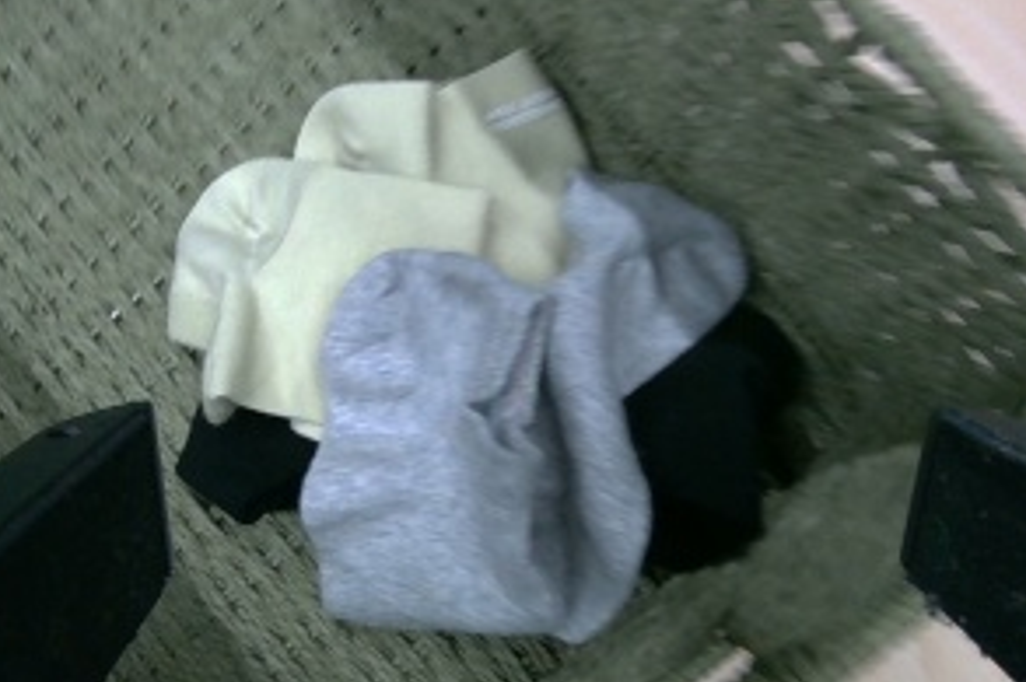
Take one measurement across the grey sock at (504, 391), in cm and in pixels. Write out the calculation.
True span ≈ 13.5 cm
Opposite edges: (418, 626), (582, 180)
Apparent span = √((582 - 418)² + (626 - 180)²) = 475 px
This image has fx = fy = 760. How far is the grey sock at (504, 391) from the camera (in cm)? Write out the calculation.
Distance from the camera = focal length · true span / apparent span = 760 · 13.5 / 475 = 21.6 cm
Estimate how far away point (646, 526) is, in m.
0.179
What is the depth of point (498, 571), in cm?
19.9
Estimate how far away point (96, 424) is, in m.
0.083
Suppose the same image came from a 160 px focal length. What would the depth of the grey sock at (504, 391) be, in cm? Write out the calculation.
Distance from the camera = focal length · true span / apparent span = 160 · 13.5 / 475 = 4.5 cm
